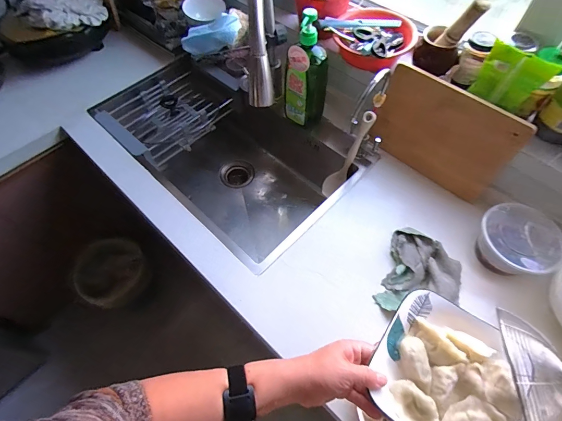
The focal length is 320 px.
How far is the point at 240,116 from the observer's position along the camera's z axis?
1.136 meters

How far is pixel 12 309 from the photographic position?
1.162 m

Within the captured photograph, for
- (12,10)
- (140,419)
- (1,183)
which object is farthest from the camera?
(12,10)

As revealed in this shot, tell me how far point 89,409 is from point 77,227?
1.199 meters

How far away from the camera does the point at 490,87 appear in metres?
0.624

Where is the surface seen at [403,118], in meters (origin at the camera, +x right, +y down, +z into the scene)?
(0.287, -0.216, 0.752)

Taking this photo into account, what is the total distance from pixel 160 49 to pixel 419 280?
1.283 m

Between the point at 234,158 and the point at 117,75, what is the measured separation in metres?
0.529

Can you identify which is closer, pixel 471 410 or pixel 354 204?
pixel 471 410

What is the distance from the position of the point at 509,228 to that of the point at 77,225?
1.431 m

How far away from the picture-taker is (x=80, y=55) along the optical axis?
0.989 metres

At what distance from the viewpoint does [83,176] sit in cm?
118.7

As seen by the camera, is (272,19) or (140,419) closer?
(140,419)

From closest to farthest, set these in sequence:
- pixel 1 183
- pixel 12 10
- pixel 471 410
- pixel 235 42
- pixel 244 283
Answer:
pixel 471 410
pixel 244 283
pixel 235 42
pixel 1 183
pixel 12 10

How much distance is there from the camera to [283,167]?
107.5 cm

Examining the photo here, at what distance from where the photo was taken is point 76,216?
127.5 centimetres

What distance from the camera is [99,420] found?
0.289 metres

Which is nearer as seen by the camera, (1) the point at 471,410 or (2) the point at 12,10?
(1) the point at 471,410

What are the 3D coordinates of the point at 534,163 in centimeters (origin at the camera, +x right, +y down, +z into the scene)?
(54.2, -10.1, 68.9)

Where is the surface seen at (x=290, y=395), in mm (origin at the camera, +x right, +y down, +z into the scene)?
(11, 219, 381)

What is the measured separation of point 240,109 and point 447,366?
0.966 meters

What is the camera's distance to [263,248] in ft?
2.923

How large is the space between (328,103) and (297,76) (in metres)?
0.142
